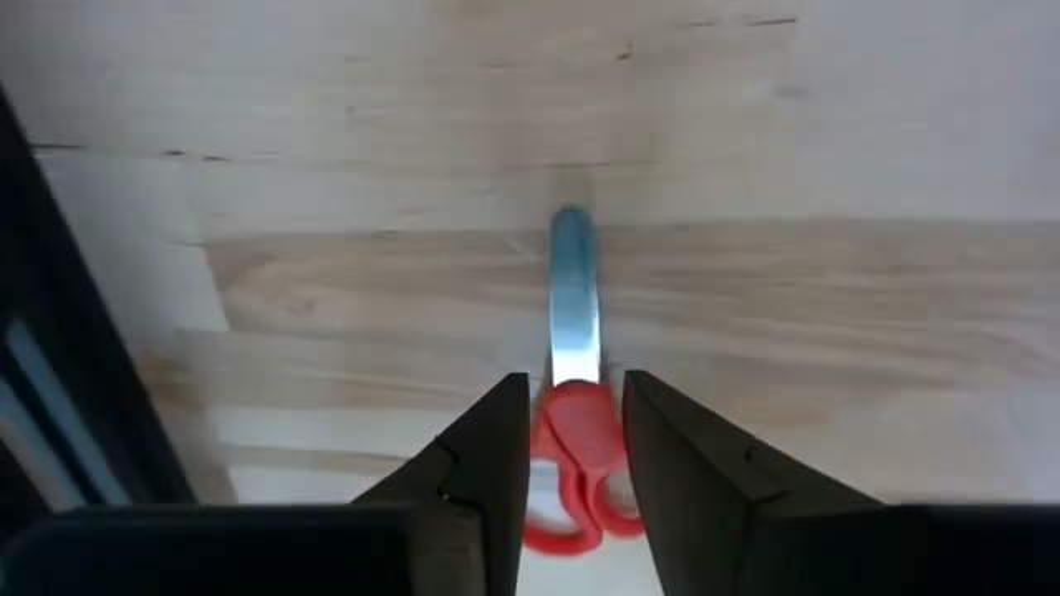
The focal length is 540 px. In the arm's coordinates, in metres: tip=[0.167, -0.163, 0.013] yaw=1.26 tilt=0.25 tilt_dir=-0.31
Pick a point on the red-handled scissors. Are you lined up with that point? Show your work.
Red-handled scissors: pixel (570, 447)
Going straight down, the gripper lands at: (577, 345)
Error right in the picture ≈ -0.001 m
Error up in the picture ≈ -0.027 m
Picture right, in the arm's axes = (cos(yaw), sin(yaw)) = (cos(1.26), sin(1.26)) = (0.306, 0.952)
Picture up, in the arm's axes = (-sin(yaw), cos(yaw)) = (-0.952, 0.306)
Move = error right * picture right + error up * picture up = -0.001 * (0.306, 0.952) + (-0.027) * (-0.952, 0.306) = (0.025, -0.009) m
Goal = tip + move = (0.167, -0.163) + (0.025, -0.009) = (0.192, -0.172) m
Distance to move = sqrt(0.025^2 + (-0.009)^2) = 0.027 m
Lined up (within 0.02 m)? 0.027 >= 0.02, so no
